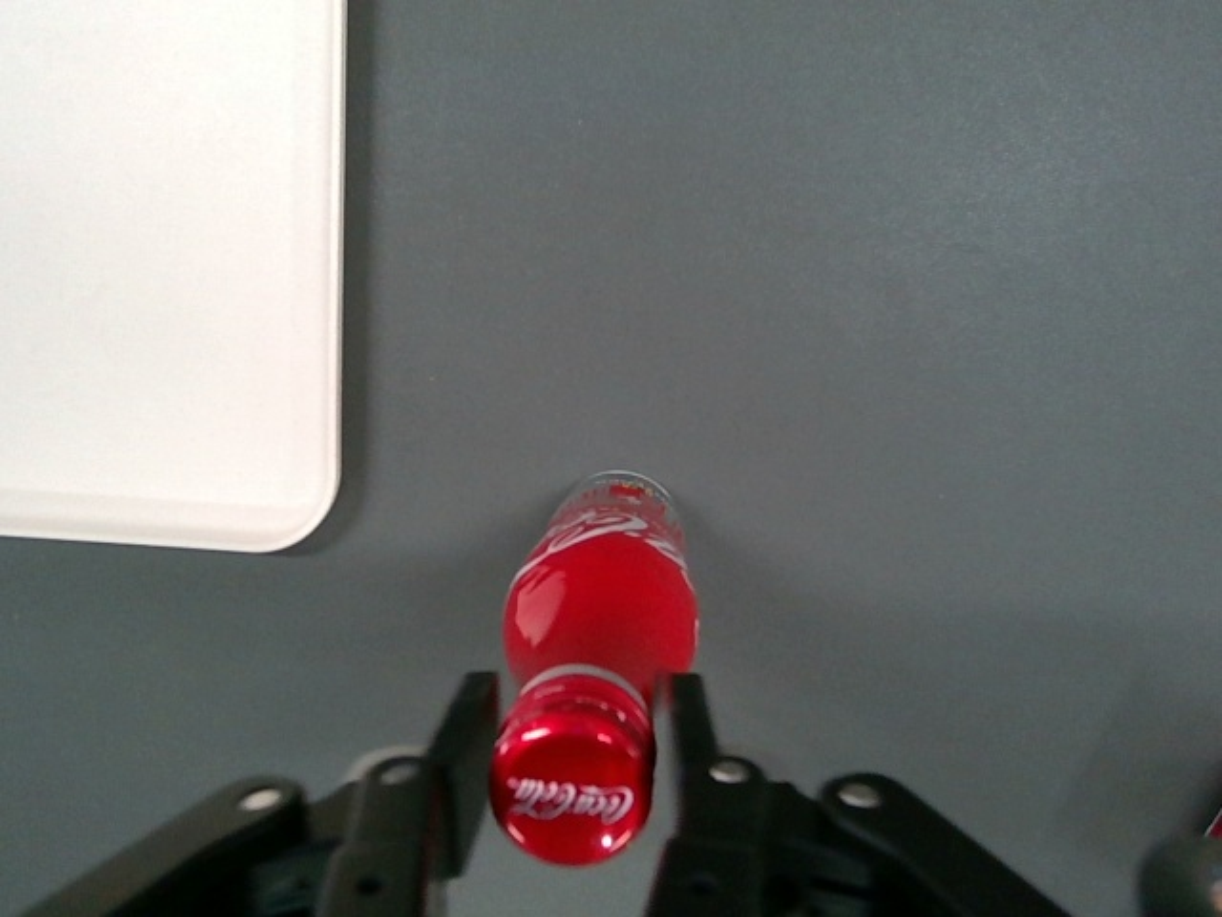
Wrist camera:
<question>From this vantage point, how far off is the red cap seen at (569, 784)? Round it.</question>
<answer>It's roughly 12 cm from the lens.</answer>
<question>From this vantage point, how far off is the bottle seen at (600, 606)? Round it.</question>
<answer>It's roughly 17 cm from the lens.</answer>
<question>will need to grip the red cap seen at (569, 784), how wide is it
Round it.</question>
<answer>Around 3 cm across.</answer>
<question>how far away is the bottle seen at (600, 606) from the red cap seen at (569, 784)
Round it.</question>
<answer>Approximately 5 cm.</answer>
